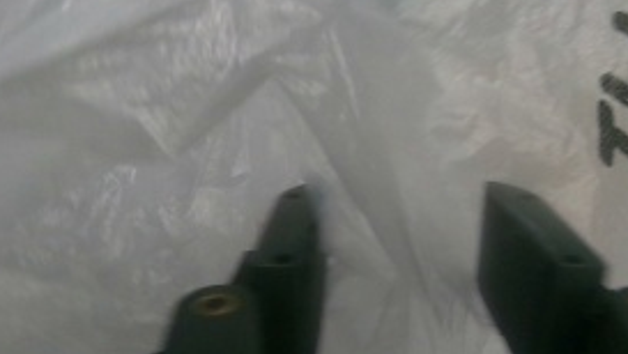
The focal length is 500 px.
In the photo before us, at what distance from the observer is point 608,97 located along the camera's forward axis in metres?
0.164

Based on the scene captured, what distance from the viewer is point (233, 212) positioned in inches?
5.07

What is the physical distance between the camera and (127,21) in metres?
0.154

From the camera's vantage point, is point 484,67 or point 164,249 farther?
point 484,67

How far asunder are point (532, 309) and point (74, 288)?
9.4 centimetres

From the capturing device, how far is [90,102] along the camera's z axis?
144 mm

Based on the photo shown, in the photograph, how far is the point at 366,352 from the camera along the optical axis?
0.409 ft

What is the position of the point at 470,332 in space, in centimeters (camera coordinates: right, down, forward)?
(4.5, 4.5, 13.8)

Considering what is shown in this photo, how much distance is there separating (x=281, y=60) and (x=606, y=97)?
0.110 meters

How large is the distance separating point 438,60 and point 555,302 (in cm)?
10.3

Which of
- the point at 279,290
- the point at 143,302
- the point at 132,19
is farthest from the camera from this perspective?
the point at 132,19

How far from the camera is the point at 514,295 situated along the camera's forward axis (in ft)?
0.290

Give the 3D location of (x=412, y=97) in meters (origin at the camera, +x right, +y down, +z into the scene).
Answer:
(0.031, -0.024, 0.154)

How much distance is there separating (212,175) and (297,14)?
60 mm

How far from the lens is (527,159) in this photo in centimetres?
15.6

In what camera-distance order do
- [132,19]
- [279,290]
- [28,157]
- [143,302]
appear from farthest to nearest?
[132,19] > [28,157] > [143,302] > [279,290]

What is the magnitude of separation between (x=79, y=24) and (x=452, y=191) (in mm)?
121

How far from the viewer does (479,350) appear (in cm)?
13.6

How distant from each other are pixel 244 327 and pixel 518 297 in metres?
0.050

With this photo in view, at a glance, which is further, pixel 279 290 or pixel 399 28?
pixel 399 28

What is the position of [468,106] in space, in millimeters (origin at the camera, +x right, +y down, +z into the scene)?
(49, -22, 157)

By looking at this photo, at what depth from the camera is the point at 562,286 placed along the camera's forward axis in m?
0.073
